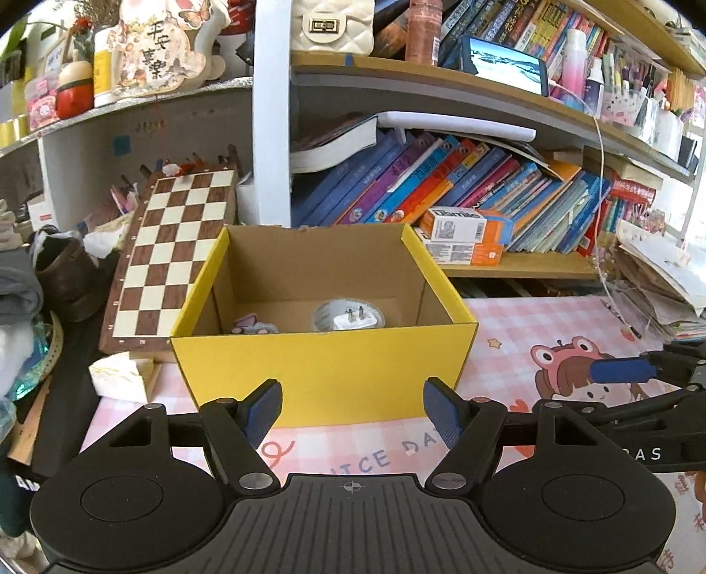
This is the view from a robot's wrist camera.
1. Say which is more distant from the camera: the point at column 306, row 348 or the point at column 369, row 51.
The point at column 369, row 51.
2. Say which is more distant from the camera: the point at column 488, row 91 or the point at column 351, row 182.
The point at column 351, row 182.
3. Say which is more distant from the camera: the point at column 255, row 436 or the point at column 460, row 324.
The point at column 460, row 324.
4. What's the z-distance of the point at column 225, row 392 from the camera? Round it.
Around 25 centimetres.
5. How far is the point at column 460, row 324 from the point at column 488, row 91? Round it.
Around 34 centimetres.
6. Checking: how far is the point at column 306, row 348 from the point at column 255, row 436? Round it.
Around 14 centimetres.
7. How far is the point at column 351, row 182 located from the point at column 225, row 392? Round it.
Around 35 centimetres.
